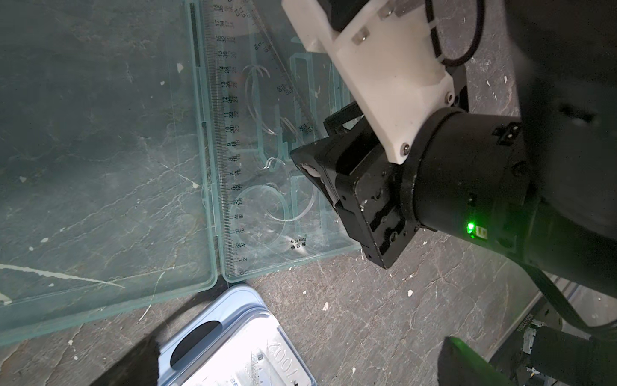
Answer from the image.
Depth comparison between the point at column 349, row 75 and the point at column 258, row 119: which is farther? The point at column 258, row 119
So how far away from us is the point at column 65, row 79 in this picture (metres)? 0.166 meters
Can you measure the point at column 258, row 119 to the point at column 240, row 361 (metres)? 0.168 meters
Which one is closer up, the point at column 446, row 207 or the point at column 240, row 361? The point at column 446, row 207
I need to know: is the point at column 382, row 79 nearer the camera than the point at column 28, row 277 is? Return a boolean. True
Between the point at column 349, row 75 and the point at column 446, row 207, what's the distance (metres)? 0.069 meters
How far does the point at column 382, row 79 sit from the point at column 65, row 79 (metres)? 0.182 meters
